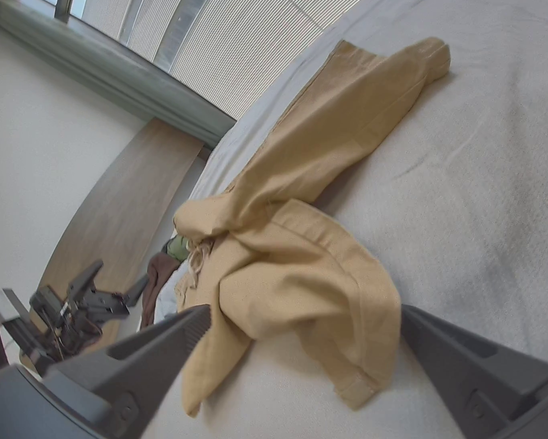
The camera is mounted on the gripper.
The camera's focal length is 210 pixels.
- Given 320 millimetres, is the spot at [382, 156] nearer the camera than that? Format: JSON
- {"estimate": true}
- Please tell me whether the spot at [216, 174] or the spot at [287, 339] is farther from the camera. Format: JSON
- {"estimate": "spot at [216, 174]"}
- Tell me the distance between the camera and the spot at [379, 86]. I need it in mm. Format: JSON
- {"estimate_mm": 123}
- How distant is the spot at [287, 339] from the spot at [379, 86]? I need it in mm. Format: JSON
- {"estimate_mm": 192}
